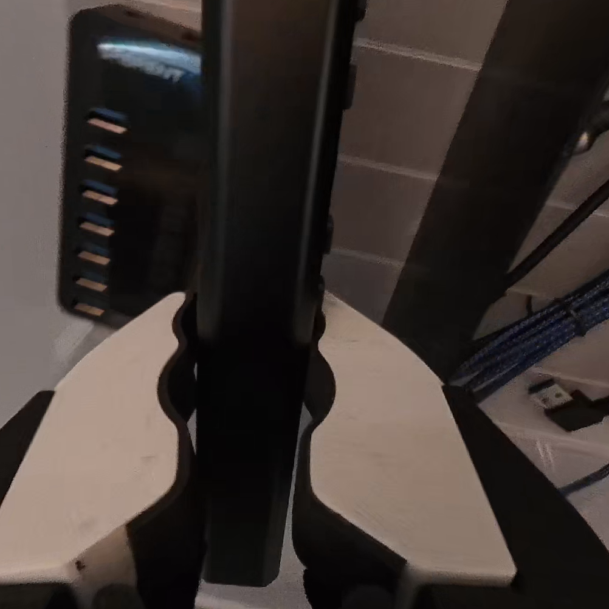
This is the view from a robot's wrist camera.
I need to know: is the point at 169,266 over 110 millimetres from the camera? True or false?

true

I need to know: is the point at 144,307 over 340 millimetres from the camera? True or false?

false

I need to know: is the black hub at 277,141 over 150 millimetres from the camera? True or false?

false

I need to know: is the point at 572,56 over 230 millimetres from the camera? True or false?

false

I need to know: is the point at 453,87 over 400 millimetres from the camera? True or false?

false

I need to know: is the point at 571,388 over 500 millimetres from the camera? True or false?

false

